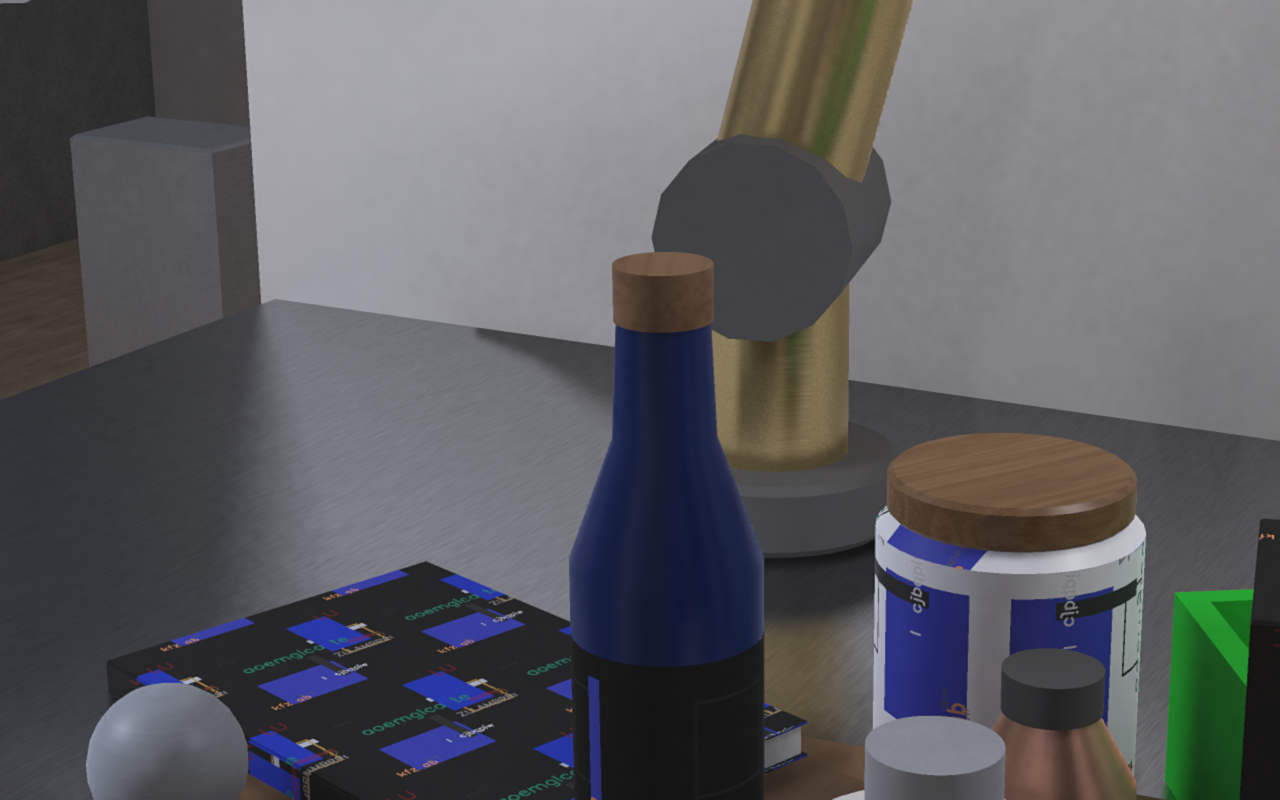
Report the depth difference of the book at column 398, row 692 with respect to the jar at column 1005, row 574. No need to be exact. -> 7 inches.
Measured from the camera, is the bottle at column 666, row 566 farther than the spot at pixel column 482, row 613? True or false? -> False.
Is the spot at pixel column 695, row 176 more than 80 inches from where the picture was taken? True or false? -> False.
